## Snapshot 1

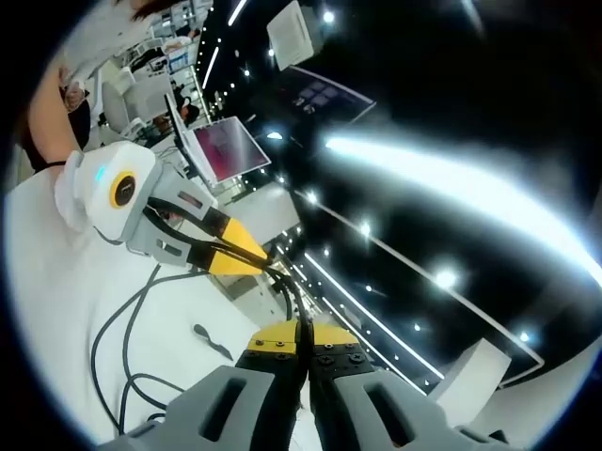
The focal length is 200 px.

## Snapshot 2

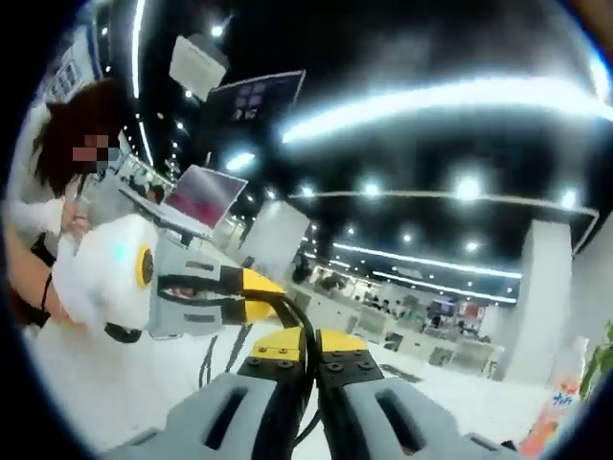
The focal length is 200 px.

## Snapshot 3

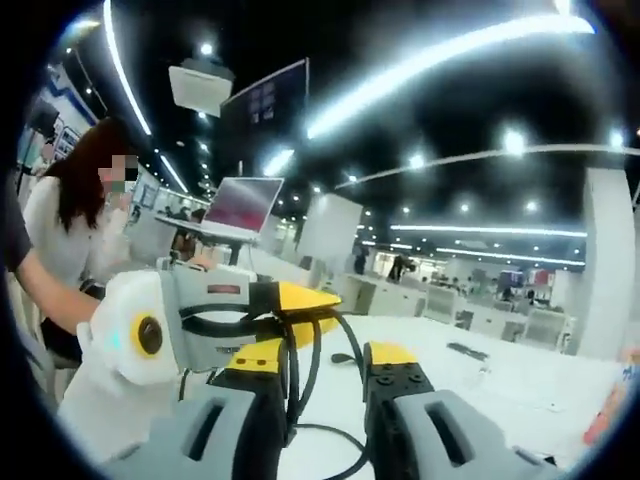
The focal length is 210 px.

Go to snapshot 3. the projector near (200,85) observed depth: 1647 mm.
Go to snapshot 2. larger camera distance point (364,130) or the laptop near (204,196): Point (364,130).
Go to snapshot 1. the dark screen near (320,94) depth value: 715 mm.
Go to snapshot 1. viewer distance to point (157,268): 303 mm.
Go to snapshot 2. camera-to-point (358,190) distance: 3557 mm.
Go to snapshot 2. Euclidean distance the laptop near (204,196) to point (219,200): 81 mm.
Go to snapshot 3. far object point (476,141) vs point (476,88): Point (476,141).
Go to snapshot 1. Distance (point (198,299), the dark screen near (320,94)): 870 mm.
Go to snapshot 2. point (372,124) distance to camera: 2318 mm.
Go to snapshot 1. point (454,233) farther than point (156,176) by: 1942 mm.
